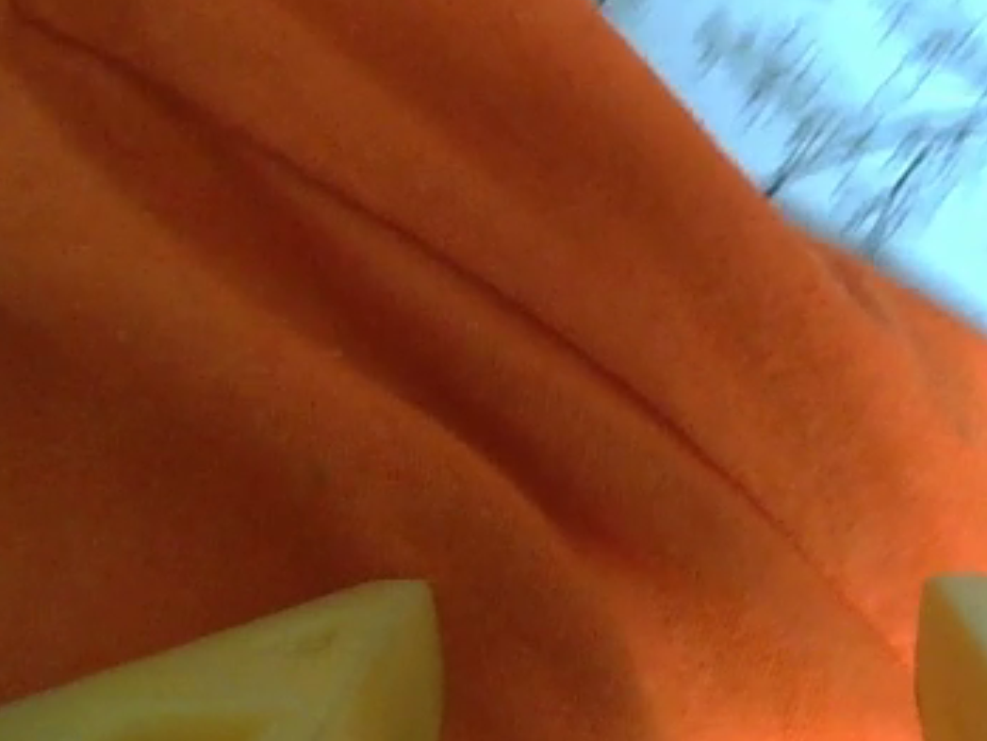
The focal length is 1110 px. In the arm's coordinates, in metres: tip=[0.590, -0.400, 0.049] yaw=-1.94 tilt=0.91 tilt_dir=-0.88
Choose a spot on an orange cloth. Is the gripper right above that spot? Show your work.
Orange cloth: pixel (236, 250)
Spot straight below the gripper: (599, 620)
Gap right in the image ≈ -0.036 m
Gap up in the image ≈ 0.033 m
Image right, in the arm's axes = (cos(yaw), sin(yaw)) = (cos(-1.94), sin(-1.94)) = (-0.361, -0.933)
Image up, in the arm's axes = (-sin(yaw), cos(yaw)) = (0.933, -0.361)
Move = gap right × image right + gap up × image up = -0.036 × (-0.361, -0.933) + 0.033 × (0.933, -0.361) = (0.044, 0.022) m
New position = tip + move = (0.590, -0.400) + (0.044, 0.022) = (0.634, -0.378) m
Length of the move = √(0.044² + 0.022²) = 0.049 m
Lined up (within 0.02 m)? 0.049 ≥ 0.02, so no
